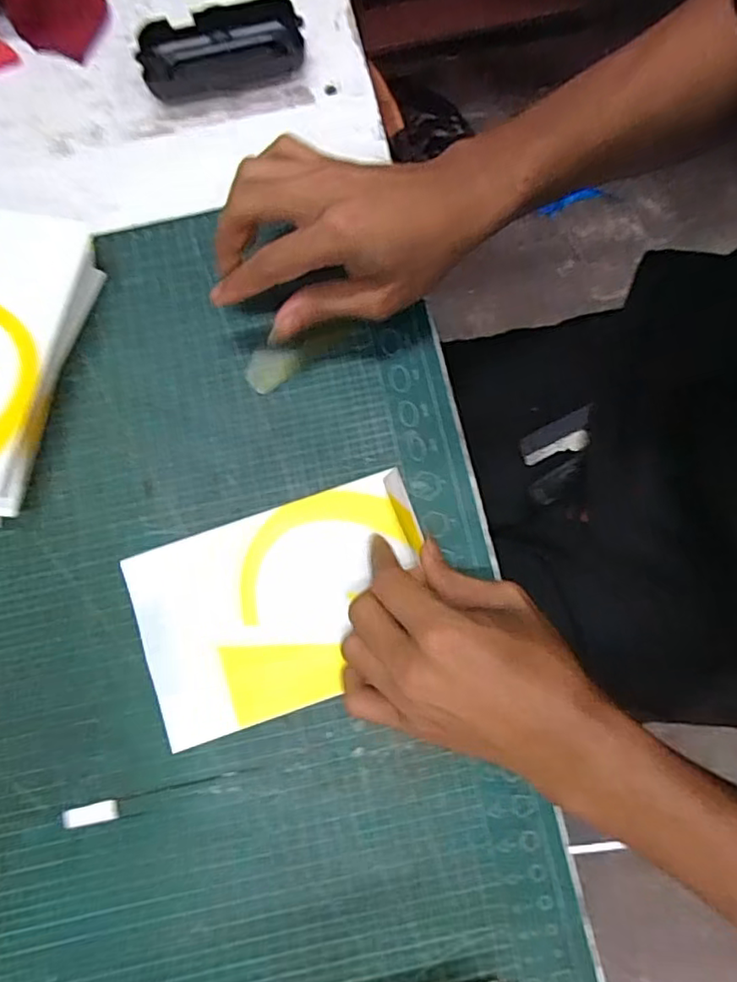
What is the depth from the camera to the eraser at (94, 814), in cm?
32.8
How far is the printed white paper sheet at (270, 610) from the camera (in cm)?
34.8
